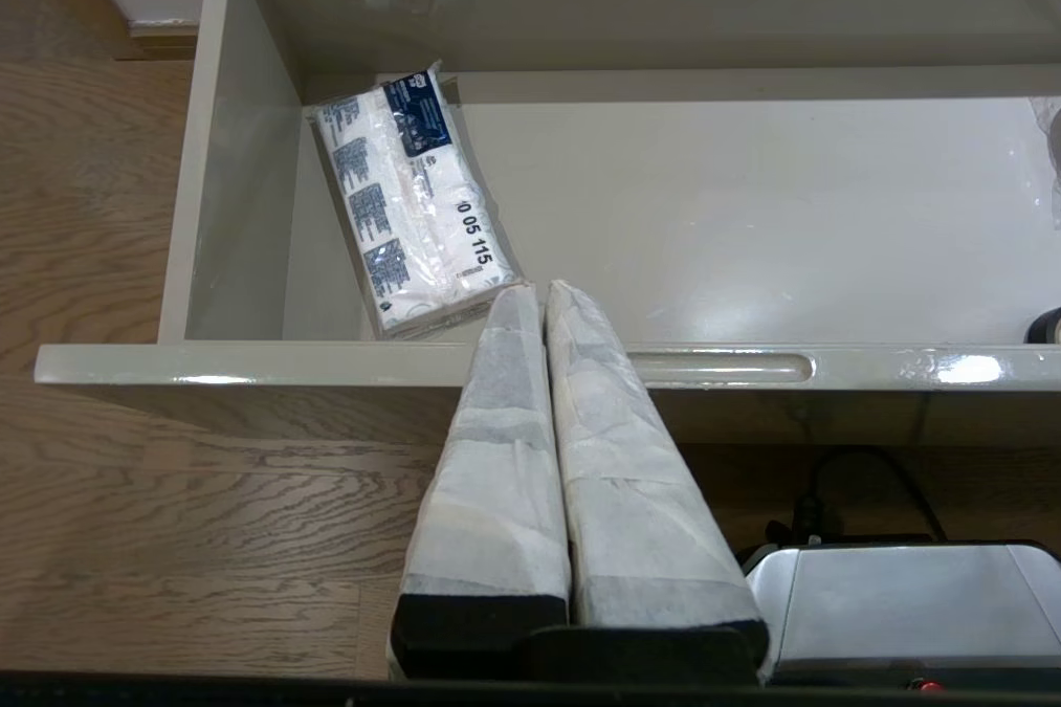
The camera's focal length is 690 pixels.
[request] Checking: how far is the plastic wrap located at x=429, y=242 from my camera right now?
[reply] About 49.2 centimeters from the camera.
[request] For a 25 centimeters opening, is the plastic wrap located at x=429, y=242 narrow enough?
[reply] Yes
